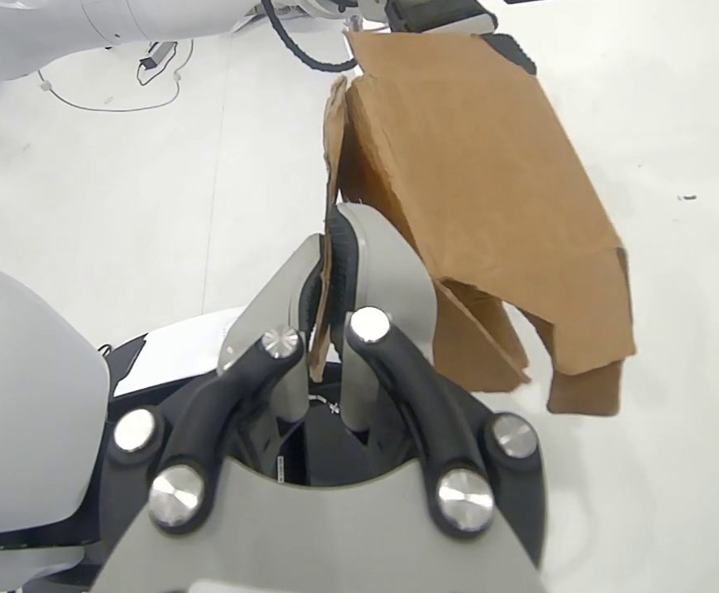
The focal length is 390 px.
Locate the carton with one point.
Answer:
[476, 170]

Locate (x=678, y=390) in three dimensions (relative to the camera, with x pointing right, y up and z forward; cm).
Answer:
(19.2, -5.5, 26.1)

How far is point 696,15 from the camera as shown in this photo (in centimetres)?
36.0

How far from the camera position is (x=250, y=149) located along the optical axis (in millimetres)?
1389

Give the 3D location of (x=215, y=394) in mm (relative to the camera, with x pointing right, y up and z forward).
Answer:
(-26, -18, 74)

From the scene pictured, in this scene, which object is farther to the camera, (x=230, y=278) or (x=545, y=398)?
(x=230, y=278)

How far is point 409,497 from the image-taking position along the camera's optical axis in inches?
2.56

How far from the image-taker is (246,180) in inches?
51.92

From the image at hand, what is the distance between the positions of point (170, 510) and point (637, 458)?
0.913ft

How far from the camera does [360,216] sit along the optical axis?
0.107 metres

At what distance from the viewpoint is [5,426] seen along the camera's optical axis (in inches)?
9.74

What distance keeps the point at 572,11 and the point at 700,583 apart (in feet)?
1.659

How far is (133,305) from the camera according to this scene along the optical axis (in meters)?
1.259

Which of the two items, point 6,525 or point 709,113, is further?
point 709,113

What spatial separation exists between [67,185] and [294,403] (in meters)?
2.250

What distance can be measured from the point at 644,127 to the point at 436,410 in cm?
38.2

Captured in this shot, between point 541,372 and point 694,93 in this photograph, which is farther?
point 694,93

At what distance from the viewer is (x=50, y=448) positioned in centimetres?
27.9
